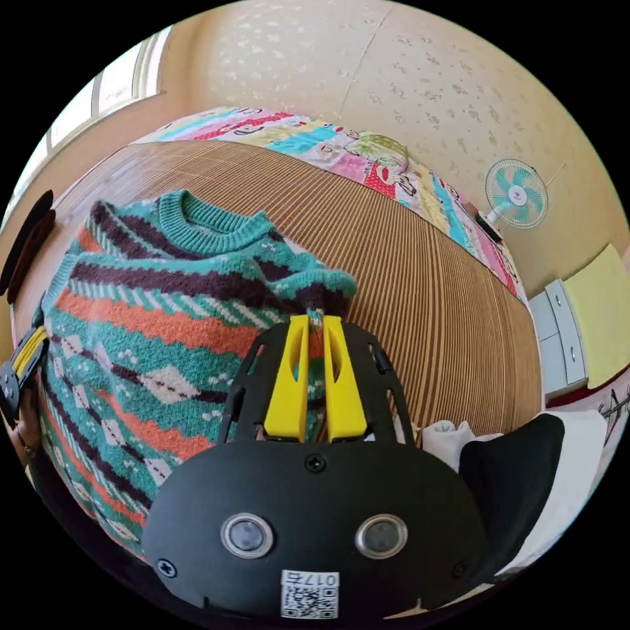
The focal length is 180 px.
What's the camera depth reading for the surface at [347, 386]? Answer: It's about 7.5cm away.
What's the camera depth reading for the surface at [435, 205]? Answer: It's about 52.1cm away.
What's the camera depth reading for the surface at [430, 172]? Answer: It's about 73.2cm away.
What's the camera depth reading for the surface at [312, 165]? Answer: It's about 39.8cm away.
